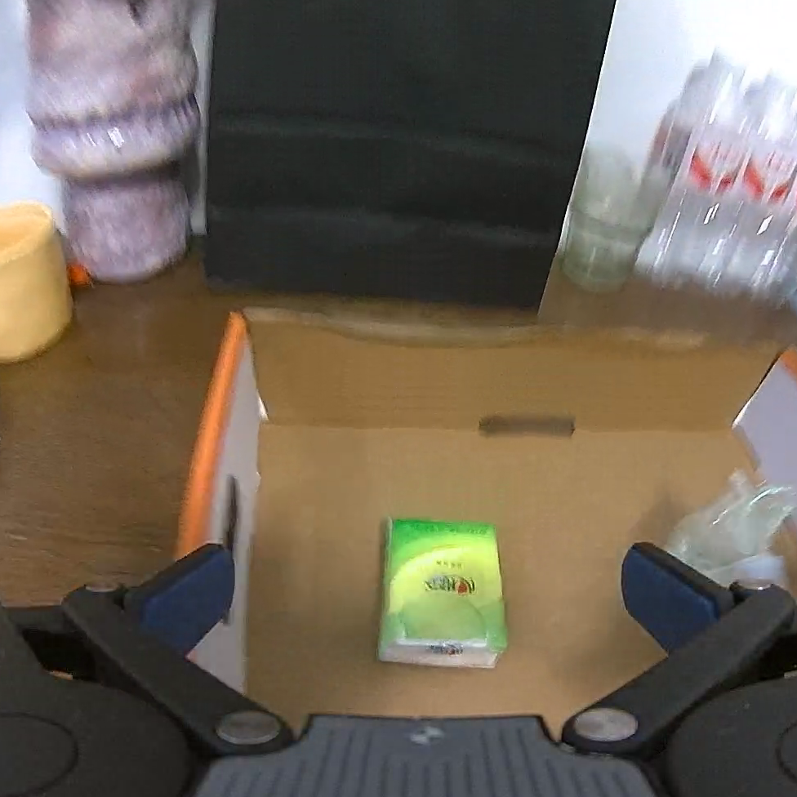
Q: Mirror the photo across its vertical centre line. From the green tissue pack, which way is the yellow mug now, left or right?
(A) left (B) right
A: B
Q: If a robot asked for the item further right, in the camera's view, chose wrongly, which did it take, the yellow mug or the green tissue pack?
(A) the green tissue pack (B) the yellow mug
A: B
